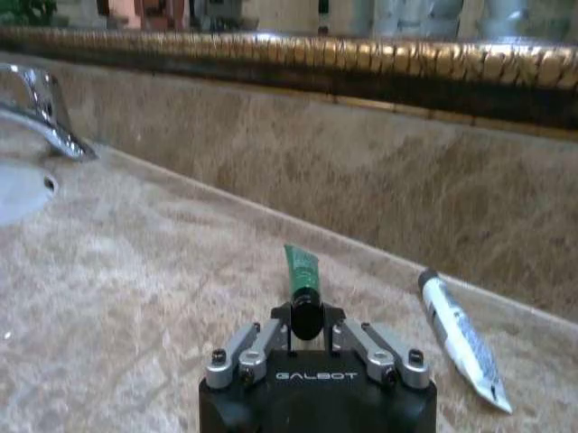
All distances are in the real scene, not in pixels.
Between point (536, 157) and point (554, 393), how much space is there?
0.487 feet

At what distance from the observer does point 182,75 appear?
0.475 metres

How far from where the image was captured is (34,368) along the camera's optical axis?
8.07 inches

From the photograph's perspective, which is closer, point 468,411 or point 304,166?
point 468,411

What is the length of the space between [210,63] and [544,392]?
0.456 m

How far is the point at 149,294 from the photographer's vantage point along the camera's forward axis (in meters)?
0.274

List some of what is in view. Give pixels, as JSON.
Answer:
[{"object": "short green tube", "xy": [301, 269]}]

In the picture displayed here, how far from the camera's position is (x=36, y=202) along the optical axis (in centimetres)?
41.2

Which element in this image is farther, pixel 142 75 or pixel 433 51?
pixel 142 75

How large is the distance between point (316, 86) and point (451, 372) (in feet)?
0.872

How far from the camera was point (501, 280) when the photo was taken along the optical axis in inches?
11.63

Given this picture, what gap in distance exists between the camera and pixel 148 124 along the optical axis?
1.778ft

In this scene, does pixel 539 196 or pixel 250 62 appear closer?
pixel 539 196

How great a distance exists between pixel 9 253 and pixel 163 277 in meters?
0.172

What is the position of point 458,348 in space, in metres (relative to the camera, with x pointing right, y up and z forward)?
(0.126, -0.071, 0.223)

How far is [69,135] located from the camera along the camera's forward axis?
0.571m

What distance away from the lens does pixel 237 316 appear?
0.259 m

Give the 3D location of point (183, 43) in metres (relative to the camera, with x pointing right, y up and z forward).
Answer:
(-0.163, 0.203, 0.437)
